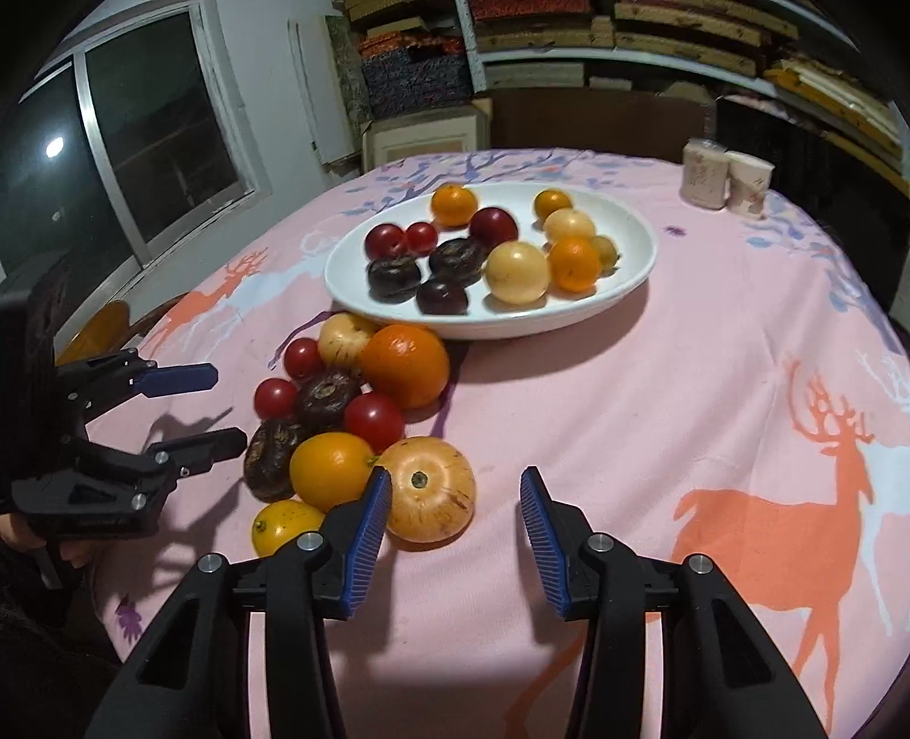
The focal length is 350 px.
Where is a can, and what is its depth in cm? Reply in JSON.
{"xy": [706, 174], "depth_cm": 29.5}
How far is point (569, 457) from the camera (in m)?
0.15
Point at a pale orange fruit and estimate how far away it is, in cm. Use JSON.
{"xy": [430, 489], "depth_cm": 12.4}
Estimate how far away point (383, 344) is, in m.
0.17
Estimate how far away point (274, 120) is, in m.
0.98
